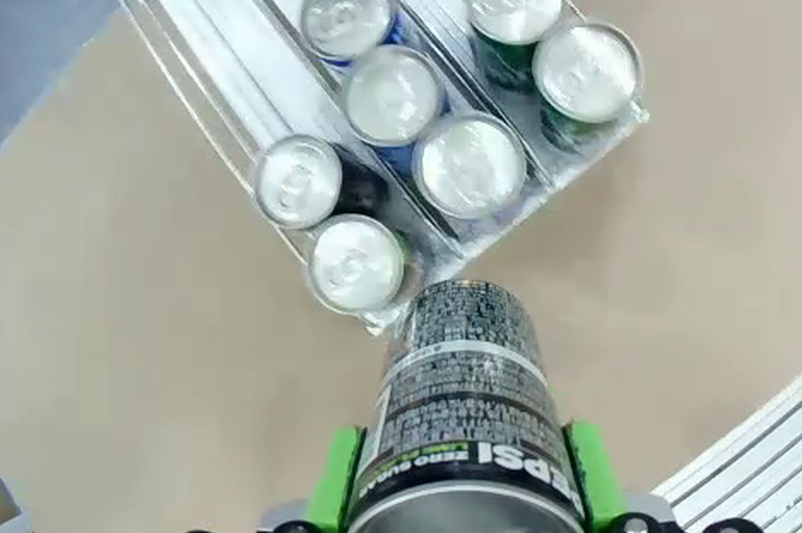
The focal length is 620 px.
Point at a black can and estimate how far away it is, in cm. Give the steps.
Position in the image: (312, 181)
Opposite edges: (321, 140), (321, 221)
Size in the image = 221 - 140 = 81 px
True size ≈ 4.3 cm
Distance from the camera = focal length * true size / size in the image = 620 * 4.3 / 81 = 32.9 cm
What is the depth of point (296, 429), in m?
0.45
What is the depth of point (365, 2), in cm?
29.8
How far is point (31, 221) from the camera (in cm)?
47.7
